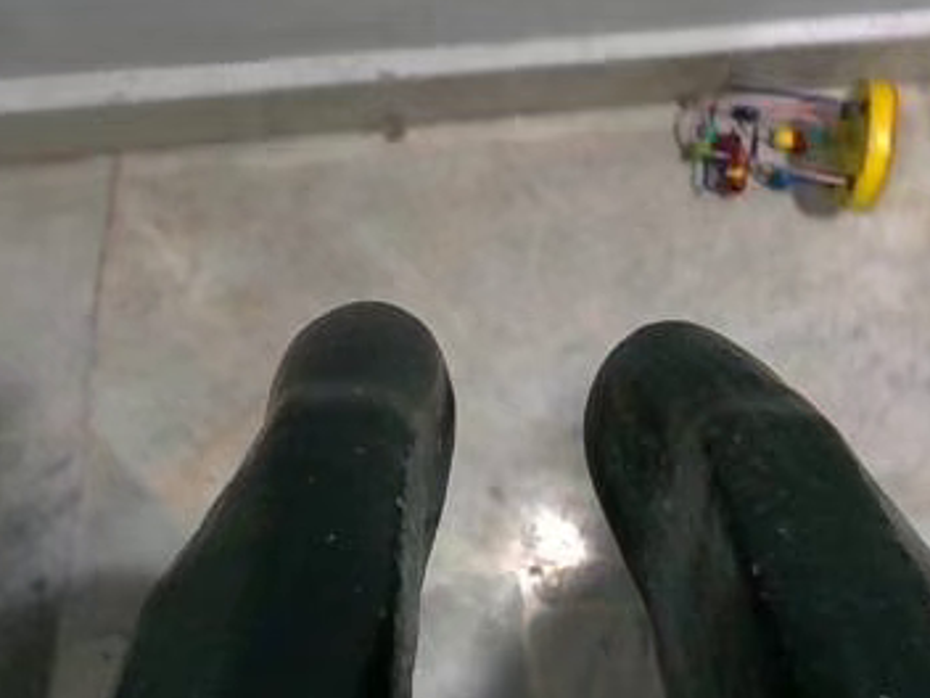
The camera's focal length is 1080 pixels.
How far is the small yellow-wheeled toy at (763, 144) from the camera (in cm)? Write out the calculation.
Real size ≈ 13.7 cm
Endpoints: (677, 144), (894, 144)
Apparent size = 894 − 677 = 217 px
Depth = focal length × real size ÷ apparent size = 1080 × 13.7 ÷ 217 = 68.2 cm
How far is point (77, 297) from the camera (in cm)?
66.2
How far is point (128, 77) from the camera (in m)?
0.60
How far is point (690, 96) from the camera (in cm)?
72.6
